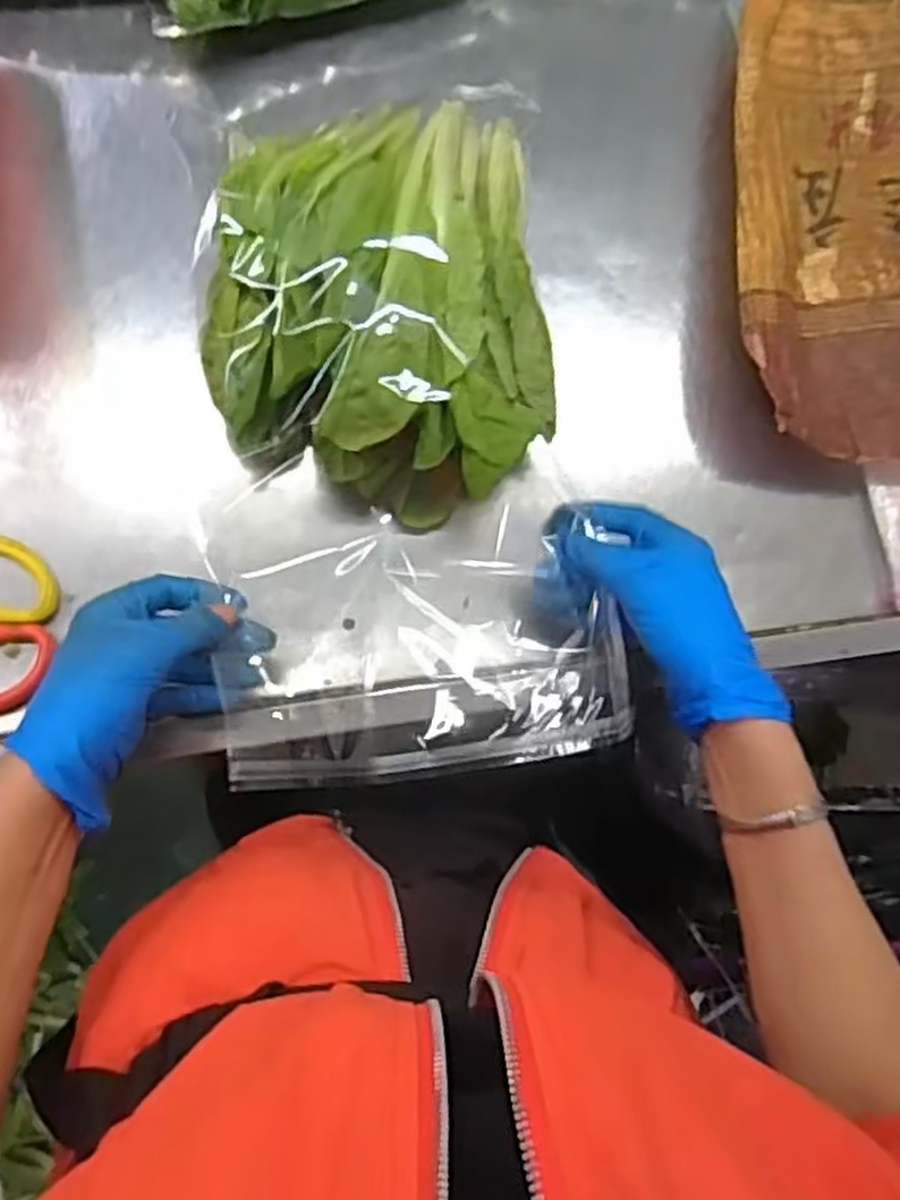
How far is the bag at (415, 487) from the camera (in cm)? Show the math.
Opposite edges: (353, 114), (433, 772)
Real span ≈ 36.0 cm
Span in pixels = √((433 − 353)² + (772 − 114)²) = 663 px
Focal length ≈ 890 px
Distance from the camera = focal length × real span ÷ span in pixels = 890 × 36.0 ÷ 663 = 48.3 cm
